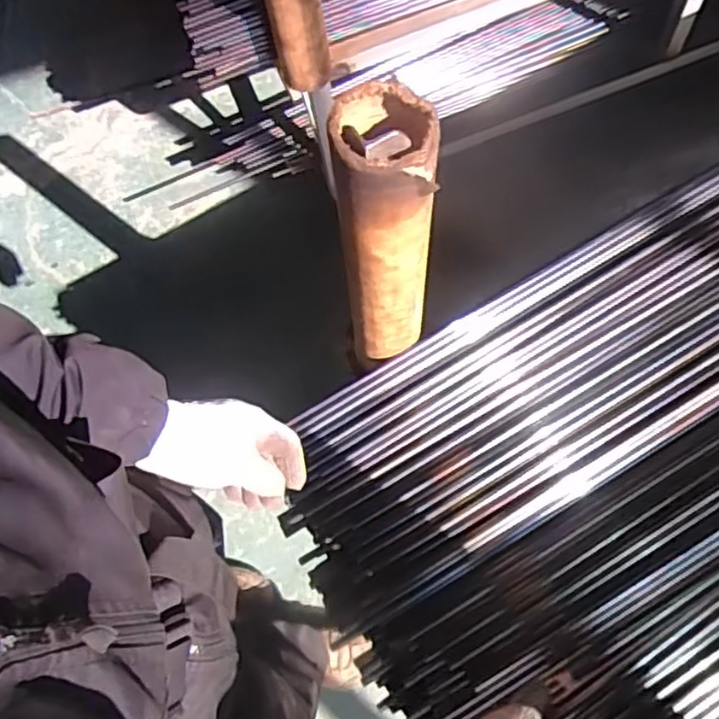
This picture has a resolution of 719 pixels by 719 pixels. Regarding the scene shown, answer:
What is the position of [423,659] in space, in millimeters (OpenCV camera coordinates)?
(68, 318, 725)

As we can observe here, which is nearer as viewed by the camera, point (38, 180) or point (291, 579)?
point (291, 579)

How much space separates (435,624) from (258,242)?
3.985 feet

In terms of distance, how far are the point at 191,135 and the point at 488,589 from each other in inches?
61.24

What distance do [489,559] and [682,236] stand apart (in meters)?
0.495

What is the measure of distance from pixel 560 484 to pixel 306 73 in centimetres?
82.3

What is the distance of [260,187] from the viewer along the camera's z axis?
175.7 centimetres

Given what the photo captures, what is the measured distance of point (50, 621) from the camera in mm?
281

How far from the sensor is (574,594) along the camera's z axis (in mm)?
732

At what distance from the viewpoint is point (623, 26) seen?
1611 mm

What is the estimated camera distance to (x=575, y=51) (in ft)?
5.446

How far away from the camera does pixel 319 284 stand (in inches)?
66.39

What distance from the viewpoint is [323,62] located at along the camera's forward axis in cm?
117.6

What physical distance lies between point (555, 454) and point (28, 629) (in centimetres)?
64.3

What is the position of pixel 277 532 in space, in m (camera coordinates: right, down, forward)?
(-0.173, 0.367, 1.456)

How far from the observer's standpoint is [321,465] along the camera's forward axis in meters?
0.842

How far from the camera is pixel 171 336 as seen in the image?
1.722 meters

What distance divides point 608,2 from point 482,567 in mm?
1400

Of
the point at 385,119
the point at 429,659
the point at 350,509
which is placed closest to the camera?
the point at 385,119

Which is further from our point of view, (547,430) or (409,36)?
(409,36)

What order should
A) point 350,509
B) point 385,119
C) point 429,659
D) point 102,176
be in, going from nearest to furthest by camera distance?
point 385,119
point 429,659
point 350,509
point 102,176

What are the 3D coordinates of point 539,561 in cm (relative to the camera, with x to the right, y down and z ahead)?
(19.8, 22.3, 75.7)
